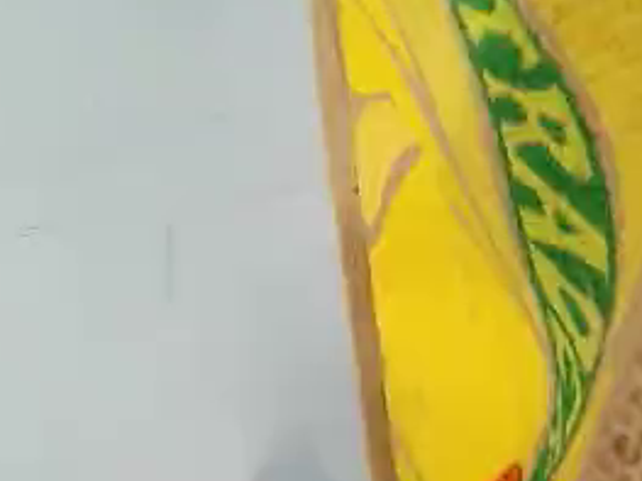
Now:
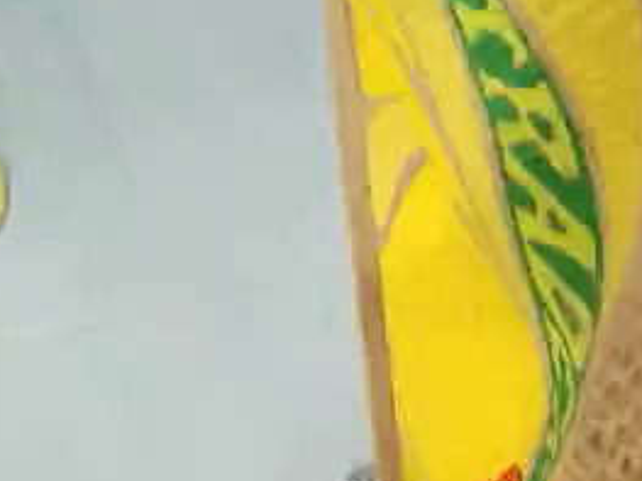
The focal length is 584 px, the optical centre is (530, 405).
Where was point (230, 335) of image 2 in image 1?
[10, 309]
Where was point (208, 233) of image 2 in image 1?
out of view
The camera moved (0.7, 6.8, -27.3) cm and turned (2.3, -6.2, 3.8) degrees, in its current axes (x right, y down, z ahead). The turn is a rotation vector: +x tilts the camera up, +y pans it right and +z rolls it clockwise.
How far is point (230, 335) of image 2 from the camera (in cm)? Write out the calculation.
Match in image 1: (10, 309)
Lens distortion: too large to triangulate
Depth ≈ 90.1 cm
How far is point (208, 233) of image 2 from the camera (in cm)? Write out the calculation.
Match in image 1: out of view, so can't triangulate
Depth ≈ 86.1 cm
